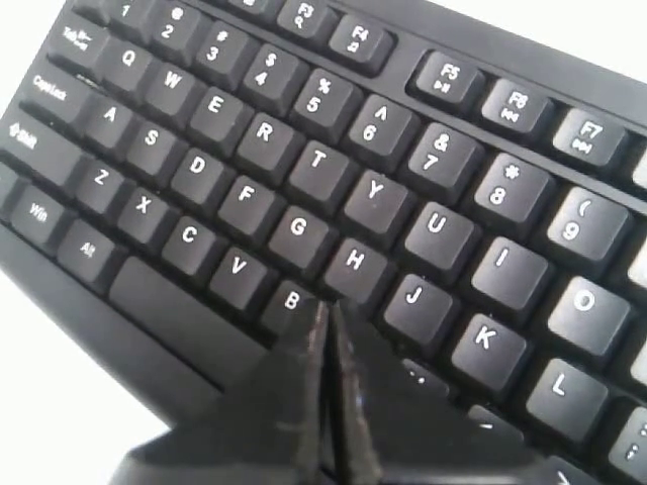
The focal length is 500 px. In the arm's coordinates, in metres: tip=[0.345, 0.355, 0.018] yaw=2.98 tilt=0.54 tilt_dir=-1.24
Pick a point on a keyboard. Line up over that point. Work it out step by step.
Keyboard: at (218, 162)
Where the gripper would land: (341, 355)
Error right in the image ≈ -0.039 m
Error up in the image ≈ 0.055 m
Image right, in the arm's axes = (cos(yaw), sin(yaw)) = (cos(2.98), sin(2.98)) = (-0.987, 0.161)
Image up, in the arm's axes = (-sin(yaw), cos(yaw)) = (-0.161, -0.987)
Move = error right · image right + error up · image up = -0.039 · (-0.987, 0.161) + 0.055 · (-0.161, -0.987) = (0.030, -0.061) m
Goal = tip + move = (0.345, 0.355) + (0.030, -0.061) = (0.375, 0.294) m
Distance to move = √(0.030² + (-0.061)²) = 0.068 m
Lined up to begin with (within 0.02 m)? 0.068 ≥ 0.02, so no
